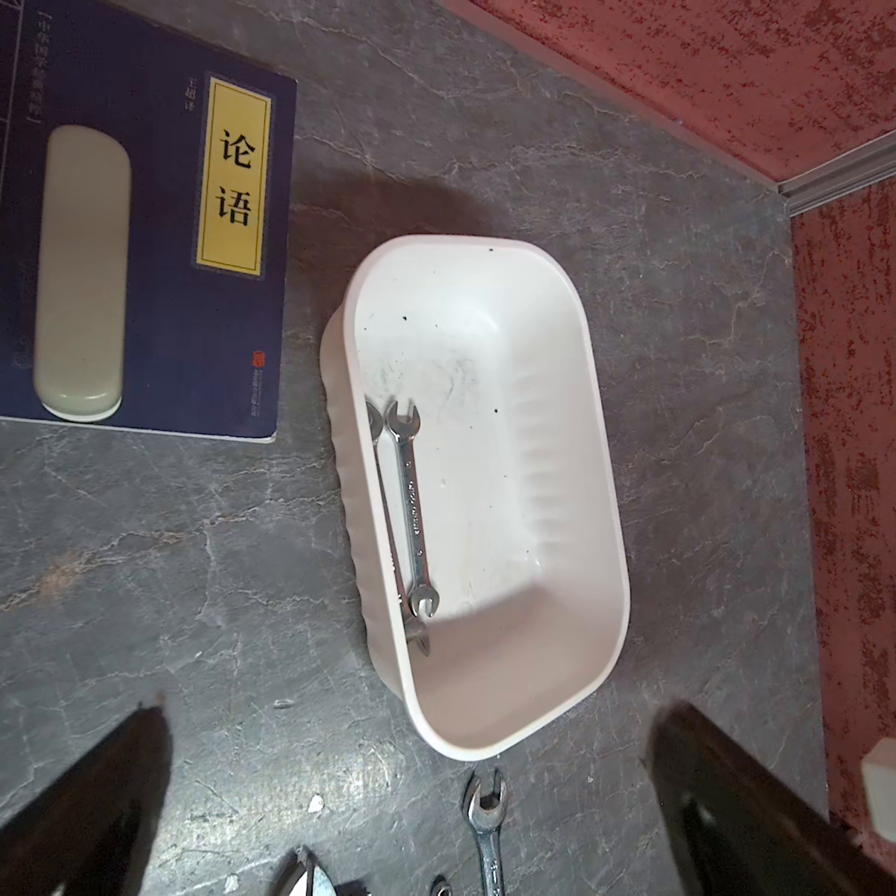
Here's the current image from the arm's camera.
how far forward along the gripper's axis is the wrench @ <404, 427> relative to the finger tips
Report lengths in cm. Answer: 21.4
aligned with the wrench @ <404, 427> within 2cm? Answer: No
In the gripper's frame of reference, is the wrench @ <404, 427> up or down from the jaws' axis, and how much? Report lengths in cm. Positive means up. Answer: -4.1
